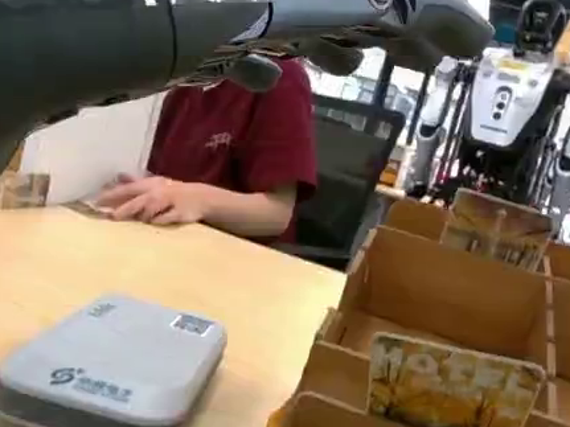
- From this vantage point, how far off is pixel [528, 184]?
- 204.7cm.
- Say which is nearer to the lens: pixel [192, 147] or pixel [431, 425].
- Pixel [431, 425].
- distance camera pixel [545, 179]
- 202.4cm.
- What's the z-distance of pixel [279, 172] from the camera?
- 85.4cm.
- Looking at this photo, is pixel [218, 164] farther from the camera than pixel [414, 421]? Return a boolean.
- True
